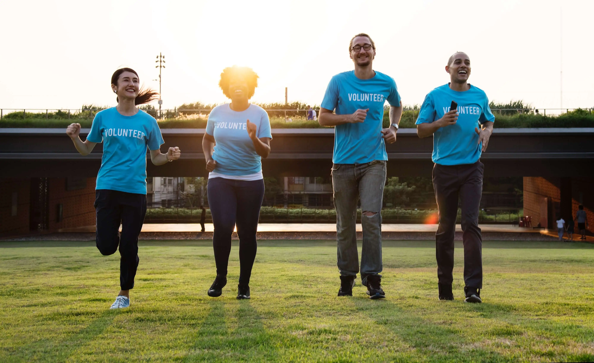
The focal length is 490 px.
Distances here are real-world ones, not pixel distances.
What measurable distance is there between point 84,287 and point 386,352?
13.4 feet

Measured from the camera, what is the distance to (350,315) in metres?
3.47

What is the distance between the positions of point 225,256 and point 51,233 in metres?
28.3

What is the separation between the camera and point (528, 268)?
36.3ft

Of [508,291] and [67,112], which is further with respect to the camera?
[67,112]

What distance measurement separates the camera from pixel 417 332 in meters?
2.91

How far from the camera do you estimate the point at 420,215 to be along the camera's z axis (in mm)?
40812

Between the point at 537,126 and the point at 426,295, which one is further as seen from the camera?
the point at 537,126

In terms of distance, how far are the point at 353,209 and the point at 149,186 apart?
242 ft

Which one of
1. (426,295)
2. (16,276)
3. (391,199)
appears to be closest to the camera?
(426,295)

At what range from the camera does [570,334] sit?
2797mm

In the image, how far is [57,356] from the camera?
2520 millimetres

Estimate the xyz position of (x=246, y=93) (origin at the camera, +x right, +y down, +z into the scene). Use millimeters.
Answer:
(-493, -857, 4801)

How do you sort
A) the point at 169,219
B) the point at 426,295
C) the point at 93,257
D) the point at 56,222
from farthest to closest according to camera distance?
the point at 169,219 → the point at 56,222 → the point at 93,257 → the point at 426,295

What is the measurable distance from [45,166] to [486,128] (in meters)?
24.9

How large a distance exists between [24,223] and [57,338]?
30.6m

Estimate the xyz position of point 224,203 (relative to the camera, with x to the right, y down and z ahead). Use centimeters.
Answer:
(-67, 20, 454)

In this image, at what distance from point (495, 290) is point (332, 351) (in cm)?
345

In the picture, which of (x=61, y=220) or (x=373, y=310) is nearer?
(x=373, y=310)

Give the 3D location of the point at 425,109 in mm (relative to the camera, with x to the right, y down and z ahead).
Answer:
(1200, -673, 4637)

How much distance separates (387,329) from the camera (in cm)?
300

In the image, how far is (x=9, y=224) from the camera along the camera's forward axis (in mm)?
27875

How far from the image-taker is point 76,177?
28.0 m
